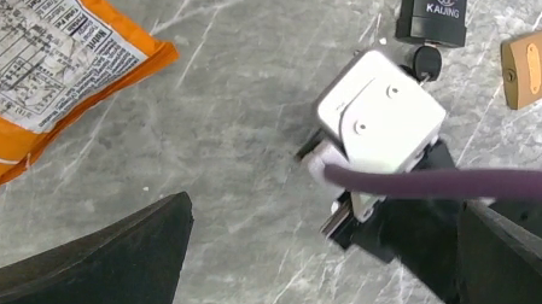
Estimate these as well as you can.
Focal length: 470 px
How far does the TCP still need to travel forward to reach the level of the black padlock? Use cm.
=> 24.1 centimetres
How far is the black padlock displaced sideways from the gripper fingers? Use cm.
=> right: 7.4 centimetres
